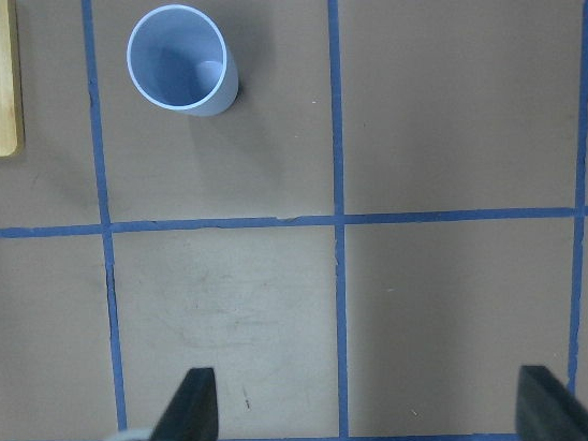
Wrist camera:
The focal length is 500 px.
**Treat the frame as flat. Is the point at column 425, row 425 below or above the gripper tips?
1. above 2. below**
2

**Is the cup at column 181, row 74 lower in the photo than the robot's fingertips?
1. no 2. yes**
1

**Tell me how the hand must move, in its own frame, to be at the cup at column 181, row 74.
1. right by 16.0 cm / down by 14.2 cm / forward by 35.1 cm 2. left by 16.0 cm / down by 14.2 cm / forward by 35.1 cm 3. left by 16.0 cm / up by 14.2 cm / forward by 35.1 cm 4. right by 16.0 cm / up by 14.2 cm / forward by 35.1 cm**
3

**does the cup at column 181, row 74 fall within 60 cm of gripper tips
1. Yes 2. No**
1

